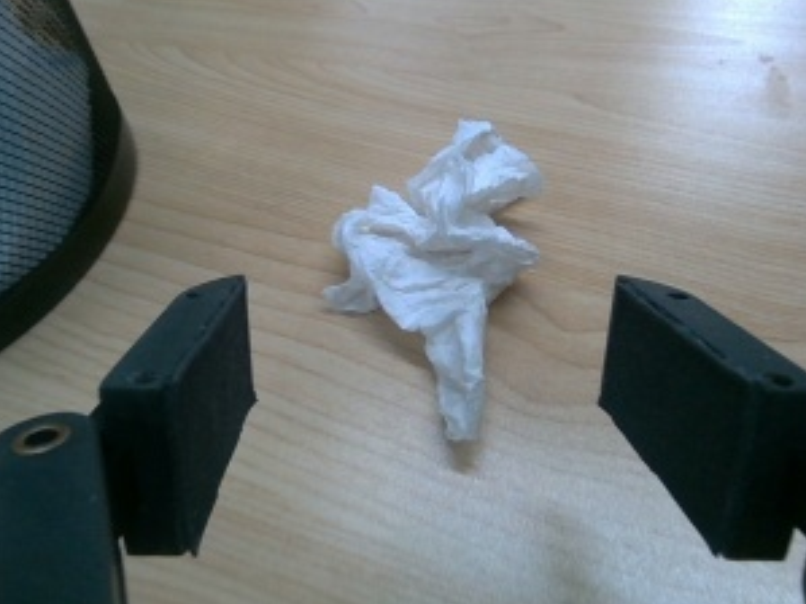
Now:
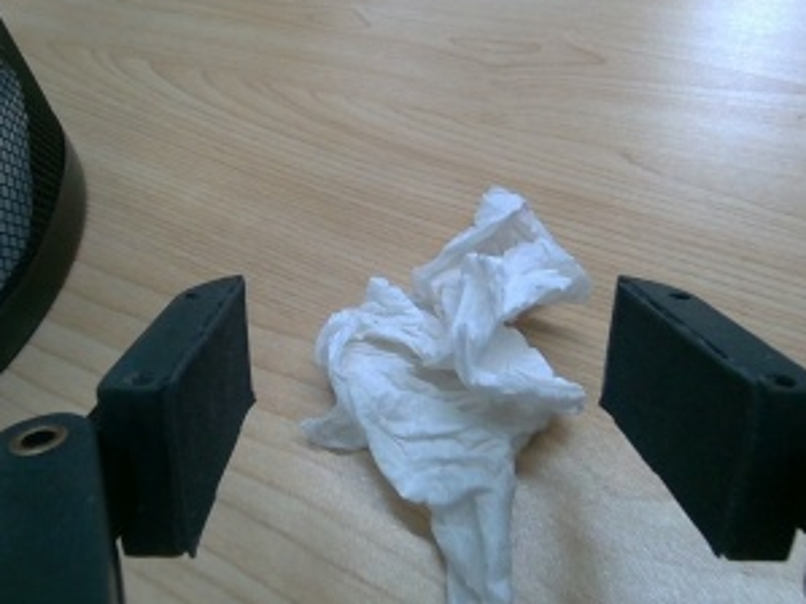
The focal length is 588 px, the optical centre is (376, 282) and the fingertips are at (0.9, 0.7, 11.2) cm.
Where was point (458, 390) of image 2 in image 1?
[442, 261]
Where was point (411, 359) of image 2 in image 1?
[407, 242]
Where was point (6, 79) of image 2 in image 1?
[77, 59]
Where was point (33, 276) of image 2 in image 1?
[97, 213]
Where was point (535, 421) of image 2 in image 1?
[502, 277]
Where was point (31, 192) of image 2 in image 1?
[95, 146]
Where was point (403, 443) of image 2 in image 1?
[401, 294]
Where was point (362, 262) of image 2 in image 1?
[367, 185]
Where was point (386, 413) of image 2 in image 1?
[388, 272]
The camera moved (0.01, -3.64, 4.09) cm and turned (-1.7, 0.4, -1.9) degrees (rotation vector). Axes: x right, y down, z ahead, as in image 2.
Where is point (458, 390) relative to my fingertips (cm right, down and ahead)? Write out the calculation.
Same point in image 1: (442, 261)
Lens distortion: small
With the camera's turn undone = (442, 261) rotated by (1.7, -0.4, 1.9) degrees = (439, 246)
Parallax in y = 246 - 390 = -144 px
Pixels from centre = 246 - 282 = -36 px
Depth = (focal length * move down - pixels from centre * move ahead) / parallax = (588 * (-3.64) - (-36) * 4.09) / (-144) = (-2140.32 - (-147.24)) / (-144) = -1993.08 / (-144) = 13.8 cm
Right of the camera = (x - centre x) * depth / focal length = (458 - 376) * 13.8 / 588 = 1.9 cm
Down from the camera = (y - centre y) * depth / focal length = (390 - 282) * 13.8 / 588 = 2.5 cm
From the fingertips = (right, down, depth) - fingertips = (1.9, 2.5, 13.8) - (0.9, 0.7, 11.2) = (1.0, 1.8, 2.6) cm
Between the fingers? no
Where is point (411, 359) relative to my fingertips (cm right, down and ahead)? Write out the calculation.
Same point in image 1: (407, 242)
Lens distortion: small
With the camera's turn undone = (407, 242) rotated by (1.7, -0.4, 1.9) degrees = (405, 225)
Parallax in y = 225 - 359 = -134 px
Pixels from centre = 225 - 282 = -57 px
Depth = (focal length * move down - pixels from centre * move ahead) / parallax = (588 * (-3.64) - (-57) * 4.09) / (-134) = (-2140.32 - (-233.13)) / (-134) = -1907.19 / (-134) = 14.2 cm
Right of the camera = (x - centre x) * depth / focal length = (411 - 376) * 14.2 / 588 = 0.8 cm
Down from the camera = (y - centre y) * depth / focal length = (359 - 282) * 14.2 / 588 = 1.9 cm
From the fingertips = (right, down, depth) - fingertips = (0.8, 1.9, 14.2) - (0.9, 0.7, 11.2) = (-0.1, 1.2, 3.0) cm
Between the fingers? no
